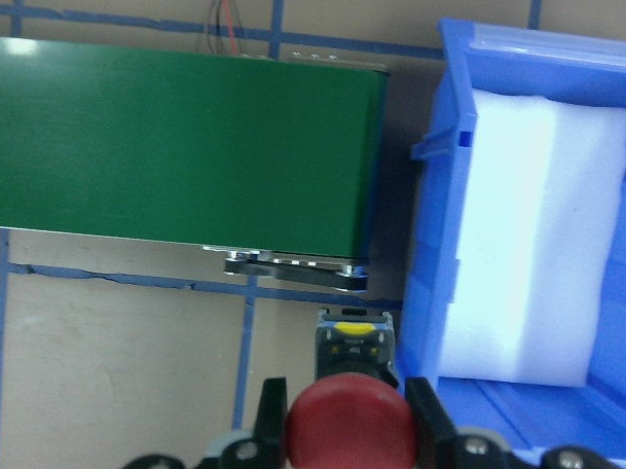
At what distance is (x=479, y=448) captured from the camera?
110 millimetres

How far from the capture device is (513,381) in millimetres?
441

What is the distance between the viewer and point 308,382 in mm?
470

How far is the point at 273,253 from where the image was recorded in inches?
15.11

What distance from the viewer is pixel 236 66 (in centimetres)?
37.1

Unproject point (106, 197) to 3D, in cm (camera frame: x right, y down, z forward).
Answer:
(-16.4, -2.9, 37.9)

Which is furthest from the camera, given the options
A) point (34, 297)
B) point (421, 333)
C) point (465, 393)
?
point (34, 297)

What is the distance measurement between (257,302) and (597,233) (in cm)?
31.8

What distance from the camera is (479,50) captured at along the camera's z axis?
0.38 metres

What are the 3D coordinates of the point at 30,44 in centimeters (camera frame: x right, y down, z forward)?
(-21.9, -14.7, 36.7)

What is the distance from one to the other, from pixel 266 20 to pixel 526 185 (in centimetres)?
27.8

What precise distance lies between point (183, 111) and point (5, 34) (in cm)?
20.7

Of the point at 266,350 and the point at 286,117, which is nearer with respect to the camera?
the point at 286,117

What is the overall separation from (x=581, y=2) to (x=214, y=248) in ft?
1.32

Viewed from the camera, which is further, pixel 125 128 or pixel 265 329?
pixel 265 329

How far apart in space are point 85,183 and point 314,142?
184 mm

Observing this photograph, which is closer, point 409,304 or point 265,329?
point 409,304

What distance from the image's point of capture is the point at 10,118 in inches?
14.68

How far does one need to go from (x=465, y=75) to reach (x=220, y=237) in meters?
0.22

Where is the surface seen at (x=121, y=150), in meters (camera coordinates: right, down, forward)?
(-0.151, -0.066, 0.377)

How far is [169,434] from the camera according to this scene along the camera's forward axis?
1.558ft

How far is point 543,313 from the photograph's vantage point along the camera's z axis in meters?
0.44

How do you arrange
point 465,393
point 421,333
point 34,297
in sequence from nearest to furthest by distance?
point 421,333, point 465,393, point 34,297
